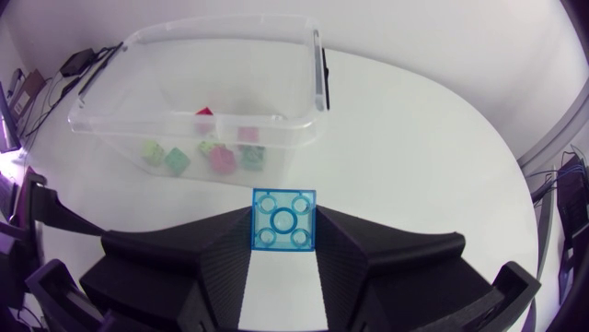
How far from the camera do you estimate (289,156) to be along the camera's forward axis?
194mm

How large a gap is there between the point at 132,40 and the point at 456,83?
2.574 feet

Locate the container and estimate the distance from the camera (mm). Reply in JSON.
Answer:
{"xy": [319, 76], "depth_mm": 168}

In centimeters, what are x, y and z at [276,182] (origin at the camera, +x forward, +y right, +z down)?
(26.8, -1.2, 3.4)

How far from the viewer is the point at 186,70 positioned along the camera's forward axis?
28.6 centimetres

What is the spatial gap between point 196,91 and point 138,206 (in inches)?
8.43

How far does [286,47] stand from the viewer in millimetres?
252

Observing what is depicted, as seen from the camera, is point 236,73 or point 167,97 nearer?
point 236,73

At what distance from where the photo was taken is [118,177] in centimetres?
29.0

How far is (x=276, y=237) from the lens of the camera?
95 millimetres

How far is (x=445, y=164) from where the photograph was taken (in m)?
0.323

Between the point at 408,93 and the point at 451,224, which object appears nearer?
the point at 451,224

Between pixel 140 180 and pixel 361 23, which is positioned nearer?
pixel 140 180

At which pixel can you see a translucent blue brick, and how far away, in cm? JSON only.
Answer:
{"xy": [283, 219], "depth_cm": 9.7}

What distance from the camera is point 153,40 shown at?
9.31 inches

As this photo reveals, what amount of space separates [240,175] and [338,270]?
8.22 inches

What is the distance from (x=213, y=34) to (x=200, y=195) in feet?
0.755

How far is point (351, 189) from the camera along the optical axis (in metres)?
0.297

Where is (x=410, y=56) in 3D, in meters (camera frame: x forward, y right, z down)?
(0.445, 0.335, -0.265)
